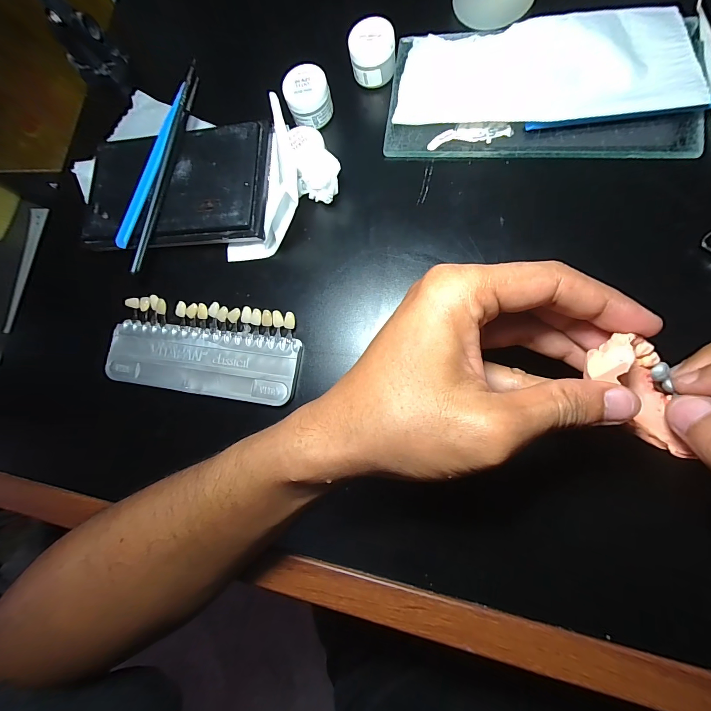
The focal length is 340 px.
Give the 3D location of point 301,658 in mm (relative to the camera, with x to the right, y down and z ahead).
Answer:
(-163, 917, 1020)

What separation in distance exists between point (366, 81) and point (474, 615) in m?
0.366

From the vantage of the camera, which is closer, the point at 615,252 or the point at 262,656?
the point at 615,252

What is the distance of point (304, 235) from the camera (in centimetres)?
25.5

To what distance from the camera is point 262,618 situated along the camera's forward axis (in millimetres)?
1040

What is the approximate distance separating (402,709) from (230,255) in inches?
16.71

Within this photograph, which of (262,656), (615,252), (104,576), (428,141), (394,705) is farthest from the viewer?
(262,656)

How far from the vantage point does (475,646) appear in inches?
7.40

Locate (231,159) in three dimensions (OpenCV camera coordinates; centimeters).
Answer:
(-9.2, -14.5, 25.0)

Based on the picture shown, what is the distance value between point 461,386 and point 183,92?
0.307 m

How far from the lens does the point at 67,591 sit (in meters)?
0.163

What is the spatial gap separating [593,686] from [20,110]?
0.699 metres

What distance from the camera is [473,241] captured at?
0.231 m

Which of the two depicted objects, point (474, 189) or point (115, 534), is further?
point (474, 189)

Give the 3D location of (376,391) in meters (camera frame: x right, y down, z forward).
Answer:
(0.008, 0.014, 0.134)

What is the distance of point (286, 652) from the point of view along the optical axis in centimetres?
102.5

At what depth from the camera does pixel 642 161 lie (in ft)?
0.720

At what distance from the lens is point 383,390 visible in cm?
13.2

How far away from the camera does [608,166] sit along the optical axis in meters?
0.223

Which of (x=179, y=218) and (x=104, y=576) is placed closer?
(x=104, y=576)

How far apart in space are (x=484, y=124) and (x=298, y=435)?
0.246 m

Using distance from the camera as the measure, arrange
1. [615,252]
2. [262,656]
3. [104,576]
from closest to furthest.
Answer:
[104,576], [615,252], [262,656]
